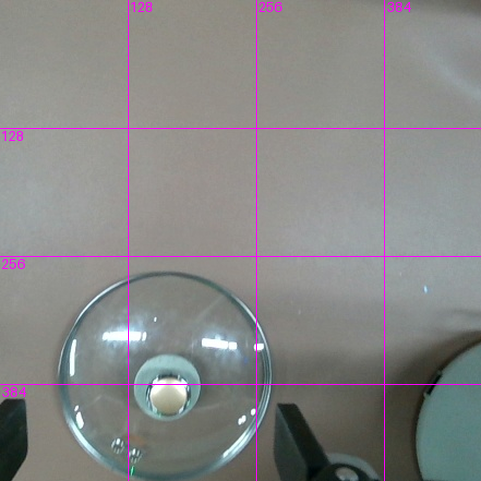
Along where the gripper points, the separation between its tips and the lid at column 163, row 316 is 314mm.
